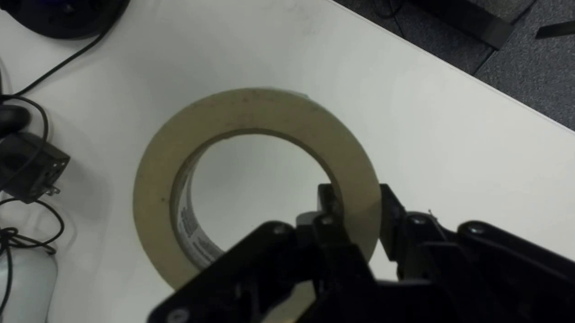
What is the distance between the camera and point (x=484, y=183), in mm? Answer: 363mm
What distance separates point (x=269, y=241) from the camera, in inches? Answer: 4.4in
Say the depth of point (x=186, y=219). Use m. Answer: 0.171m
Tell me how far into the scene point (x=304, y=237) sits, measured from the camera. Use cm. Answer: 12.5cm
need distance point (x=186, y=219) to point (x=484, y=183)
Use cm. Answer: 32.8cm
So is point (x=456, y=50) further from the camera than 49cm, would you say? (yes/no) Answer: yes
